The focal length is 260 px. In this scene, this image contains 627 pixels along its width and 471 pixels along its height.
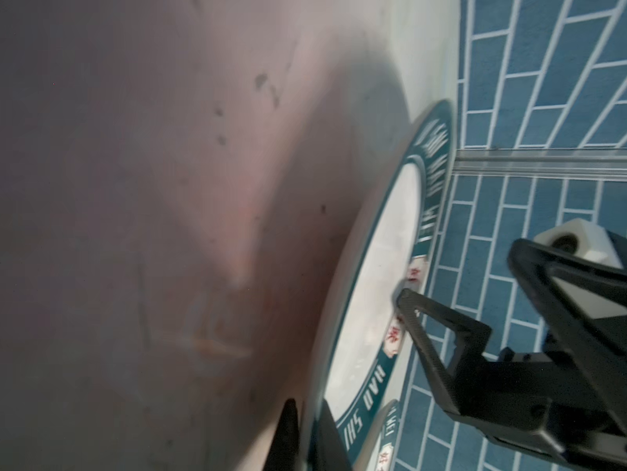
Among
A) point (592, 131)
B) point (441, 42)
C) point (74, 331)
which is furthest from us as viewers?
point (592, 131)

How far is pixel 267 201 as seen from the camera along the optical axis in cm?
6.9

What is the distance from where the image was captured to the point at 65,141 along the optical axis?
0.035 metres

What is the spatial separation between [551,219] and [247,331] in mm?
556

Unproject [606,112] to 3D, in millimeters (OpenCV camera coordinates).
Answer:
(400, -158, 377)

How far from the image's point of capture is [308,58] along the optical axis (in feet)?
0.235

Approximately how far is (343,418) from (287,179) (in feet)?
0.430

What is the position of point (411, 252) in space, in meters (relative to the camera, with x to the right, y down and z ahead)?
(0.068, 0.012, 0.184)

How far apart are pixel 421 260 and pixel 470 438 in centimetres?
40.5

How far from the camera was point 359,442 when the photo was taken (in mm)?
162

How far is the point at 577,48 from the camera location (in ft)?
1.045

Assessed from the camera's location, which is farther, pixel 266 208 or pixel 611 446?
pixel 611 446

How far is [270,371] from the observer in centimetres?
8.5

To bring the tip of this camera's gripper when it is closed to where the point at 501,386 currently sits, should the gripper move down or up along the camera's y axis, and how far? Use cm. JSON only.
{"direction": "down", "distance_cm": 2.9}

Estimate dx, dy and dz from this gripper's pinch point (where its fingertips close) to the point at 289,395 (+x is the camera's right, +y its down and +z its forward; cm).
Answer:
(-0.7, 0.3, 0.6)

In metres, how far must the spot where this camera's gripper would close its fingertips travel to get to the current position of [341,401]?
0.056

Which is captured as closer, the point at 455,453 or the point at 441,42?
the point at 441,42

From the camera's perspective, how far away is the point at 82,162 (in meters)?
0.037

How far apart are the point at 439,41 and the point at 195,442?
0.880 ft

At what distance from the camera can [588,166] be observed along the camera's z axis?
439mm

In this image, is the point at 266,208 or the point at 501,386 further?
the point at 501,386

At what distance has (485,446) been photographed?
0.409m

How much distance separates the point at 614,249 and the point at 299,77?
0.642ft

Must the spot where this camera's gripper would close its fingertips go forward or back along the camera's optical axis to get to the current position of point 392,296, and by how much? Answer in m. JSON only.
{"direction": "forward", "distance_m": 0.094}

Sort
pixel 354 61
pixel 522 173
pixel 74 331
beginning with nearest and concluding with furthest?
pixel 74 331 < pixel 354 61 < pixel 522 173

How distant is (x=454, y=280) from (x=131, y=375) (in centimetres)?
52.8

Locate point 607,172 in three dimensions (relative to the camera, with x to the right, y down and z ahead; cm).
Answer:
(46.3, -9.2, 42.9)
